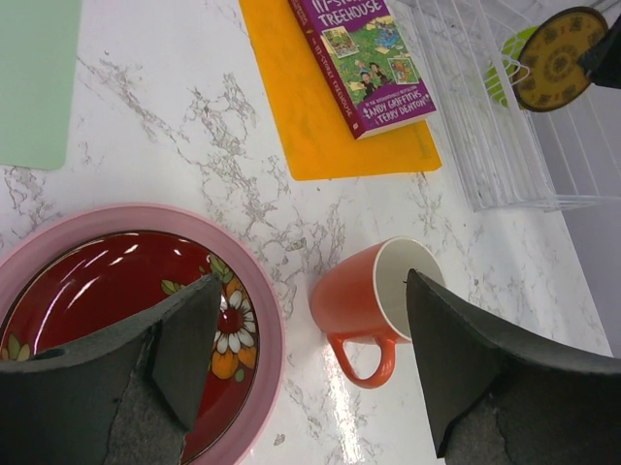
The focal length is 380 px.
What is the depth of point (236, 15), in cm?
41.2
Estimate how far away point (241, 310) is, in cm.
29.7
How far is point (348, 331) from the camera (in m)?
0.310
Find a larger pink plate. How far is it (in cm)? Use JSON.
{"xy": [42, 247], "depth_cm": 23.4}
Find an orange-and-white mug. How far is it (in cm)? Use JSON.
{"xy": [359, 299], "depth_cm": 28.3}
